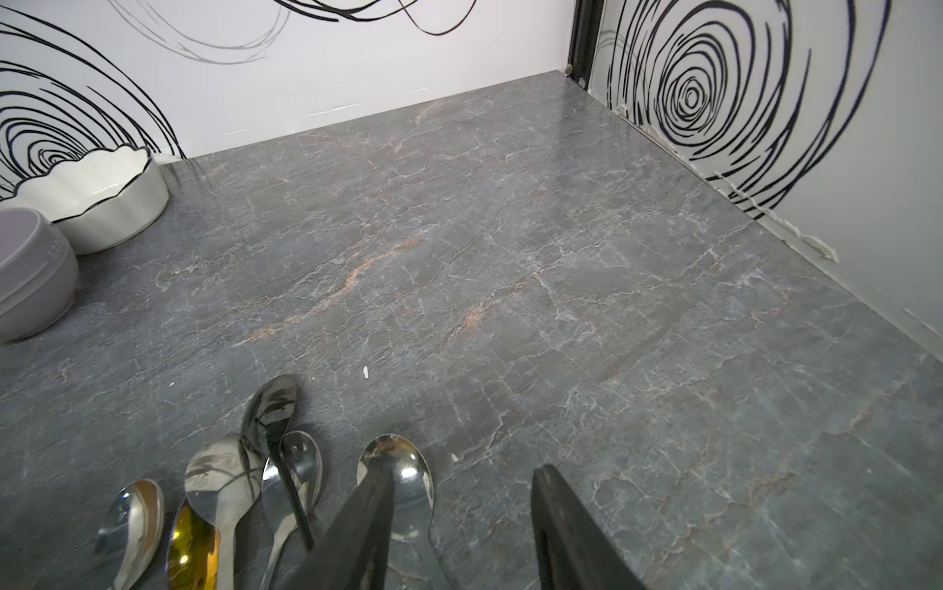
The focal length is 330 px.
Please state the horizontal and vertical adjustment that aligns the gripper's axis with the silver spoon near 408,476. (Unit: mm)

It's 31 millimetres left and 78 millimetres down in the gripper's frame.

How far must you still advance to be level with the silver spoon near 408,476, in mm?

Still 59 millimetres.

